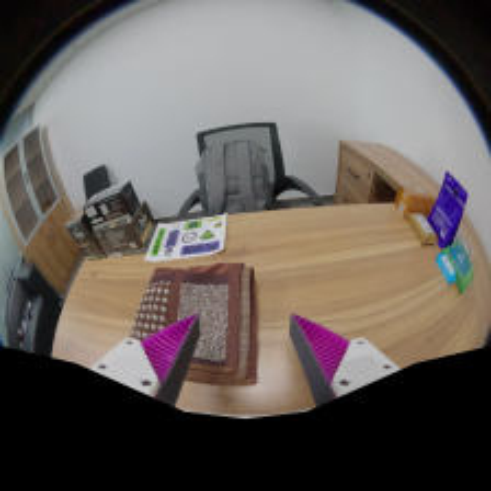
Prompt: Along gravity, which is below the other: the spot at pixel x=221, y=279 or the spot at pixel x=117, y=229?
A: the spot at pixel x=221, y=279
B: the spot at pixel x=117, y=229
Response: A

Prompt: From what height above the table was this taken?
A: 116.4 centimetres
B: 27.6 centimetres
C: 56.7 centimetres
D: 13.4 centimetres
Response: B

